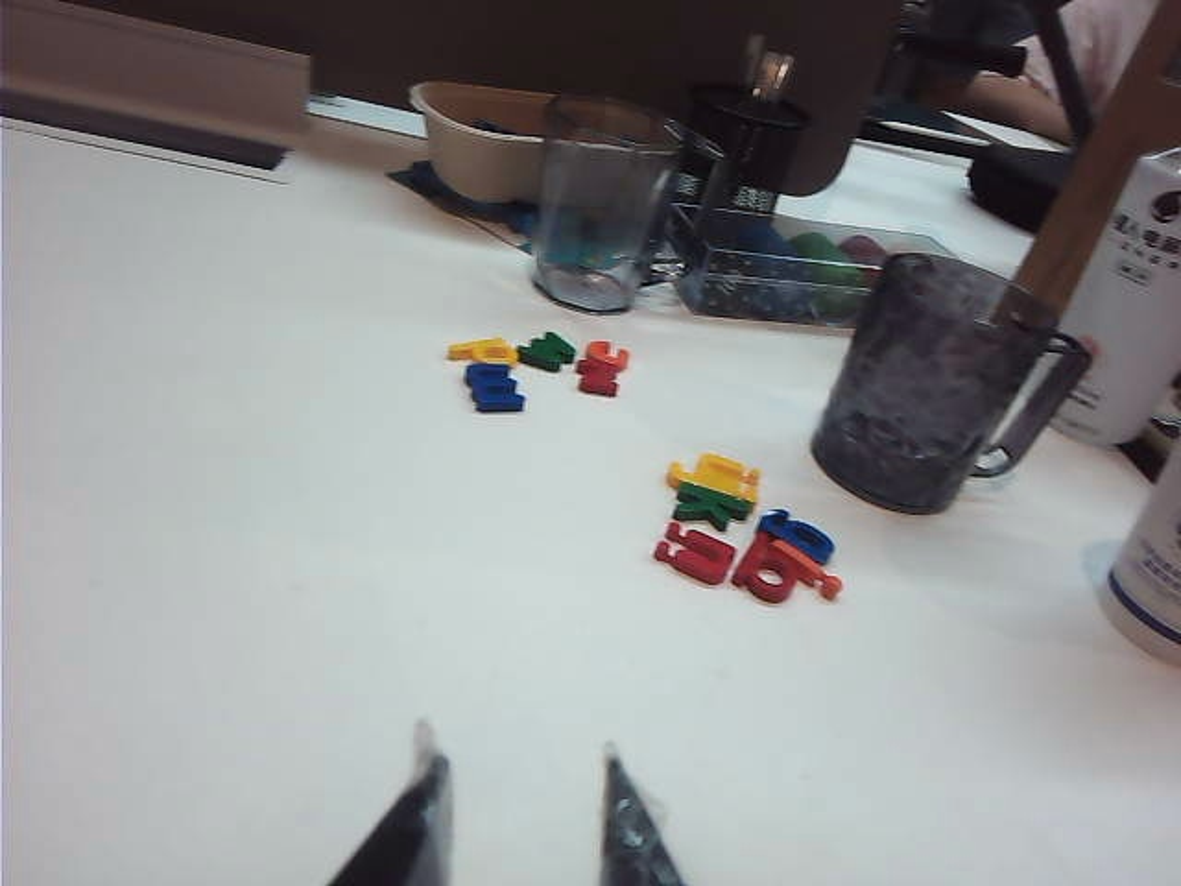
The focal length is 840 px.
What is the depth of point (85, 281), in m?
0.395
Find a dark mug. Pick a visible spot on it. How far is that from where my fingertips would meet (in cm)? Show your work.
Where the fingertips would meet: at (522, 767), depth: about 9.6 cm
Dark mug: at (949, 340), depth: about 34.5 cm
Ahead = object depth - fingertip depth = 34.5 - 9.6 = 24.9 cm
Right of the fingertips: about 15.2 cm
Down from the fingertips: about -7.8 cm
Total distance = sqrt(ahead^2 + right^2 + down^2) = sqrt(24.9^2 + 15.2^2 + (-7.8)^2) = 30.2 cm
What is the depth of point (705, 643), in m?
0.297
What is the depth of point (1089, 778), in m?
0.285
